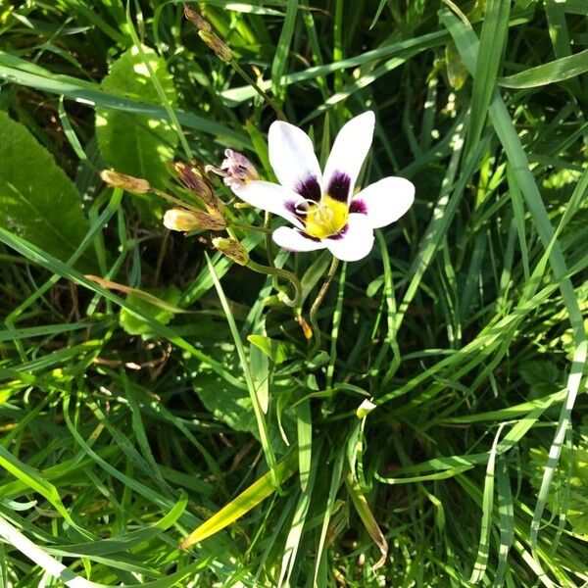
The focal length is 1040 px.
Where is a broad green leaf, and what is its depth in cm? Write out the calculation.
Position in the image: (137, 129)
Opposite edges: (135, 46), (139, 176)
Span in the image = √((139 − 135)² + (176 − 46)²) = 130 px
Physical span ≈ 4.8 cm
Distance from the camera = focal length × physical span ÷ span in the image = 1040 × 4.8 ÷ 130 = 38.4 cm
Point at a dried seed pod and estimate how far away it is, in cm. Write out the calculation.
Position in the image: (192, 220)
Opposite edges: (164, 219), (225, 222)
Span in the image = √((225 − 164)² + (222 − 219)²) = 61 px
Physical span ≈ 1.7 cm
Distance from the camera = focal length × physical span ÷ span in the image = 1040 × 1.7 ÷ 61 = 29.0 cm
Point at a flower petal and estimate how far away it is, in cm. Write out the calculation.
Position in the image: (348, 157)
Opposite edges: (332, 197), (367, 111)
Span in the image = √((367 − 332)² + (197 − 111)²) = 93 px
Physical span ≈ 2.8 cm
Distance from the camera = focal length × physical span ÷ span in the image = 1040 × 2.8 ÷ 93 = 31.3 cm
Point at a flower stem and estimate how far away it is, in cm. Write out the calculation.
Position in the image: (319, 303)
Opposite edges: (311, 354), (333, 257)
Span in the image = √((333 − 311)² + (354 − 257)²) = 99 px
Physical span ≈ 3.1 cm
Distance from the camera = focal length × physical span ÷ span in the image = 1040 × 3.1 ÷ 99 = 32.6 cm
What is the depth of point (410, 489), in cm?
40.3
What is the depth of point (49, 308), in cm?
42.2
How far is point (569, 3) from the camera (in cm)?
35.2
